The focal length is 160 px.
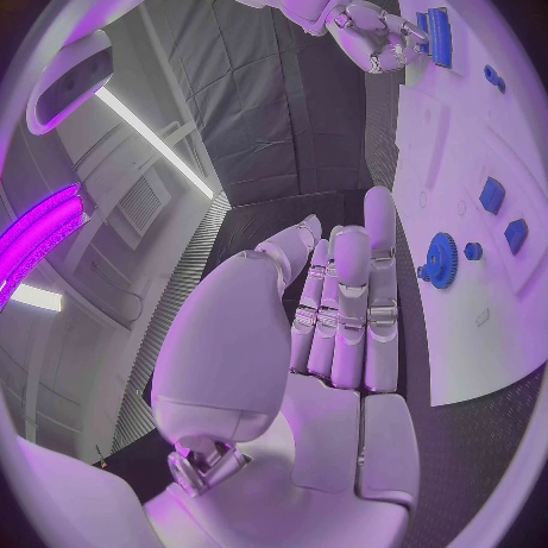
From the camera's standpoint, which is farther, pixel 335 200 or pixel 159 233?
pixel 159 233

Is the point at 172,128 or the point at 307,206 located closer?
the point at 307,206

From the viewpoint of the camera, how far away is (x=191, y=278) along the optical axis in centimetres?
127.4

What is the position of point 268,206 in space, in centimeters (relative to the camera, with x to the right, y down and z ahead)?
(-5.1, -46.3, 133.4)

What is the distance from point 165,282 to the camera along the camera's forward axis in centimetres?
144.4

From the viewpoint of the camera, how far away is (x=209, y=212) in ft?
5.761

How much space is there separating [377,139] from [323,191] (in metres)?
0.840

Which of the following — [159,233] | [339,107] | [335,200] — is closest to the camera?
[339,107]

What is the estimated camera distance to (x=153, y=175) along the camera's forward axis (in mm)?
1456

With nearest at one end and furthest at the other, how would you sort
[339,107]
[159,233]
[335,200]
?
[339,107] < [335,200] < [159,233]

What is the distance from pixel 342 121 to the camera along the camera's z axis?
0.828 m

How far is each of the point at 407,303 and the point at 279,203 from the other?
117.9cm

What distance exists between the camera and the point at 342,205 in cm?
103.4

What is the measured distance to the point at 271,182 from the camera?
1270 mm

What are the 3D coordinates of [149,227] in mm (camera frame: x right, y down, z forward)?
(-1356, -412, 1431)

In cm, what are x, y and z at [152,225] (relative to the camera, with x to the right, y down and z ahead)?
(-134.7, -44.2, 147.9)

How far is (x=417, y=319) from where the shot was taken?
20.6 centimetres

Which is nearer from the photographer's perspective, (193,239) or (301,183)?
(301,183)

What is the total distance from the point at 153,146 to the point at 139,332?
1.379m

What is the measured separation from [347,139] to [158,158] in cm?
191.7

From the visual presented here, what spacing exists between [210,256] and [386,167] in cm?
127.0

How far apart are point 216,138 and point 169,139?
3.510 ft

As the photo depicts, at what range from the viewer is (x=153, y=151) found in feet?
4.418
